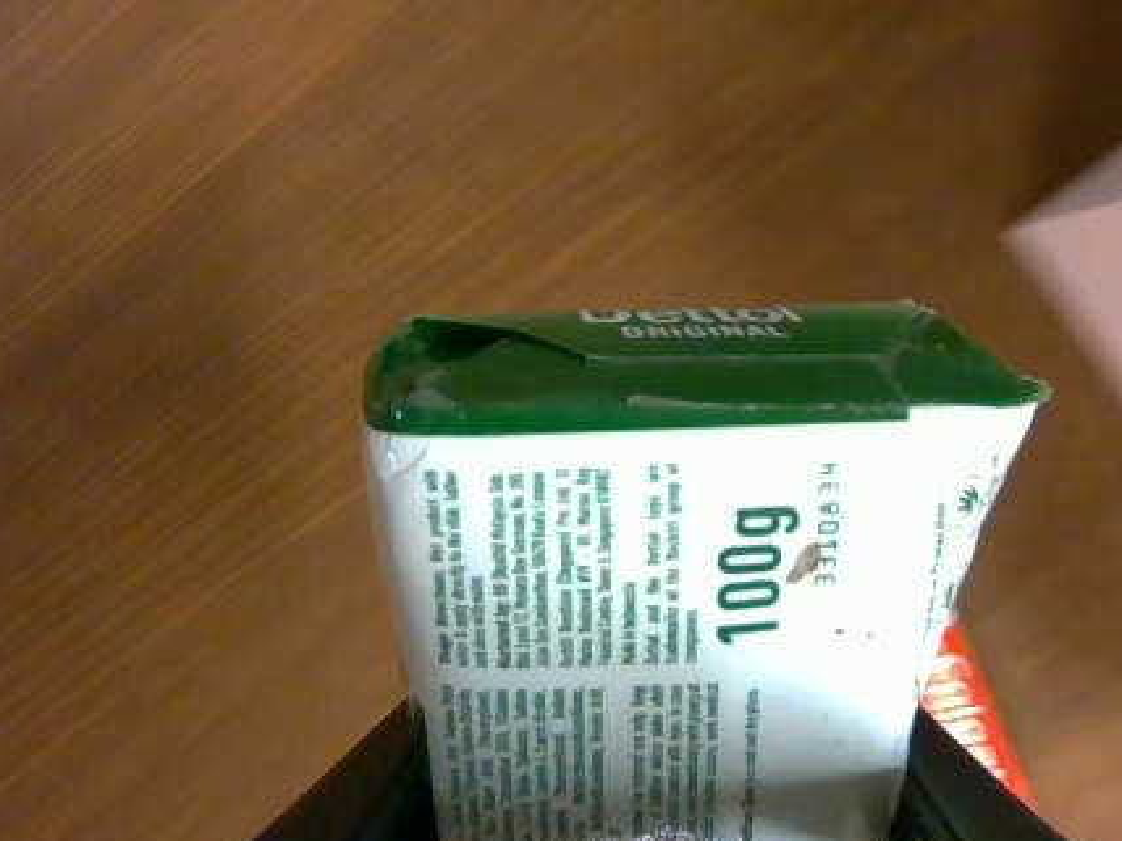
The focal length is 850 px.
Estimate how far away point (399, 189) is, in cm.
24.5
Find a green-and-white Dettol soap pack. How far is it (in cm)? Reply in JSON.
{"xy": [688, 485], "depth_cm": 6.0}
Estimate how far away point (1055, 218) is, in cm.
21.7
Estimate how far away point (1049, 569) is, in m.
0.238
